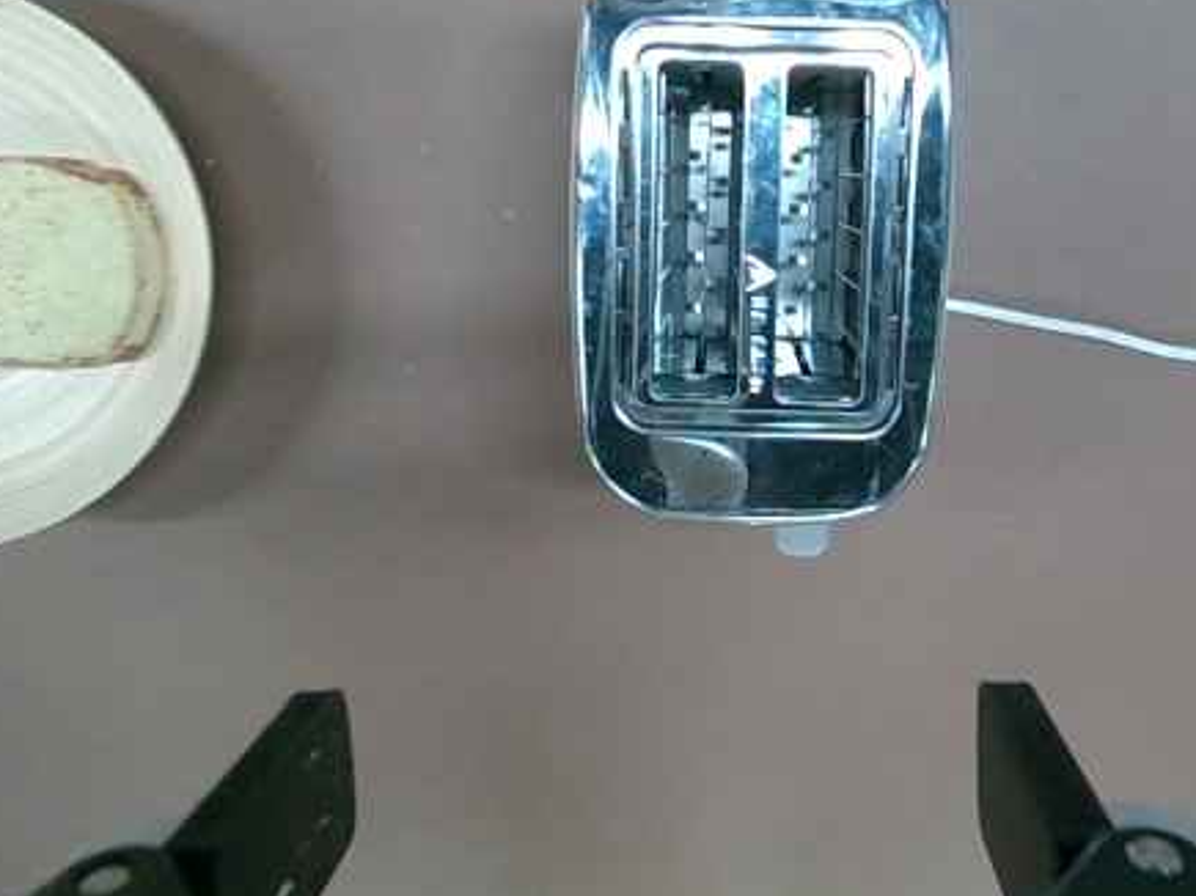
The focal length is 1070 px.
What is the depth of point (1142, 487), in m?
0.638
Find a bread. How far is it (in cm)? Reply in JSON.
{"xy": [17, 259], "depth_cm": 58.4}
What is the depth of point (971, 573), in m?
0.645
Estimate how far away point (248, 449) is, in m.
0.635
